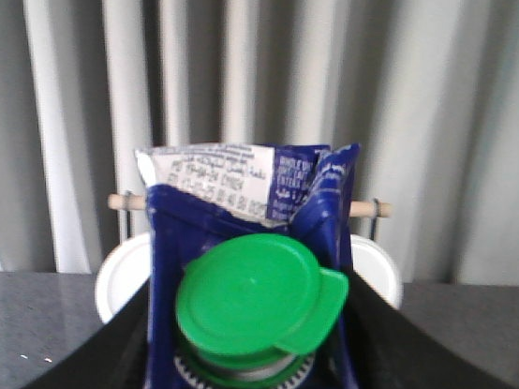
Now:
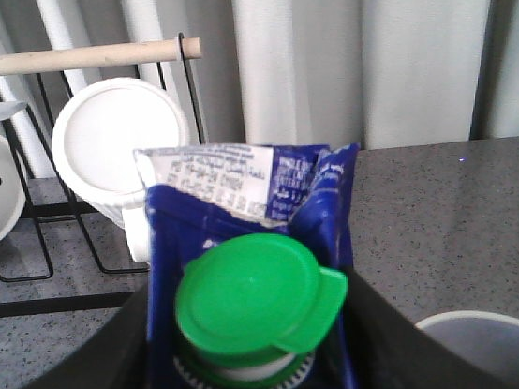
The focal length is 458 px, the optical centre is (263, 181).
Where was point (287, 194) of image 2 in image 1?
moved
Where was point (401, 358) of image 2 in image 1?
on the gripper
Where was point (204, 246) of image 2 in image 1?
moved
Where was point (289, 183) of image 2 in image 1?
moved
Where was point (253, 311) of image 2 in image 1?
moved
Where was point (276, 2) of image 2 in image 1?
[409, 162]
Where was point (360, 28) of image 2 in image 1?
[464, 186]
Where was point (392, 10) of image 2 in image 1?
[492, 176]
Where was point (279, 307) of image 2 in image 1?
moved
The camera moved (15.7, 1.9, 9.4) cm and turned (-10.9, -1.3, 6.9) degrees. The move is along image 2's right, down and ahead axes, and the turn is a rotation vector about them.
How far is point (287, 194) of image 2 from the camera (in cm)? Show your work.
Same point in image 1: it moved, so can't triangulate
Estimated depth ≈ 11.4 cm
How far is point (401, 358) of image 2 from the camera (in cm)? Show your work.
Same point in image 1: it moves with the camera, so can't triangulate
Estimated depth ≈ 7.5 cm
